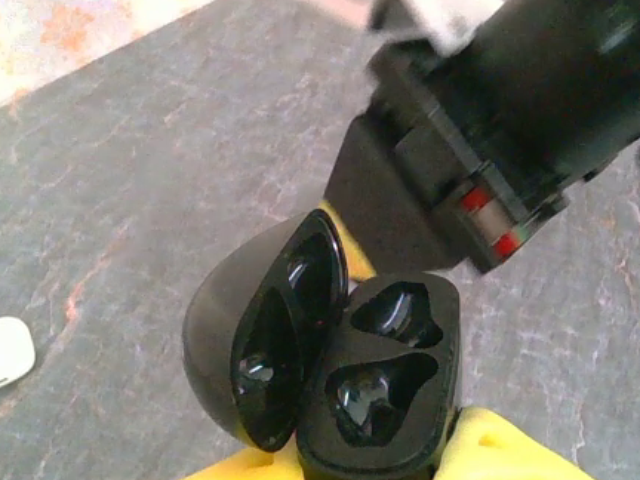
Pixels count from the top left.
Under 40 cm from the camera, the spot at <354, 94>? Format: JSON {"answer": false}
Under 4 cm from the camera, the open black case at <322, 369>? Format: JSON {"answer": false}
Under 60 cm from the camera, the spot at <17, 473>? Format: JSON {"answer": true}
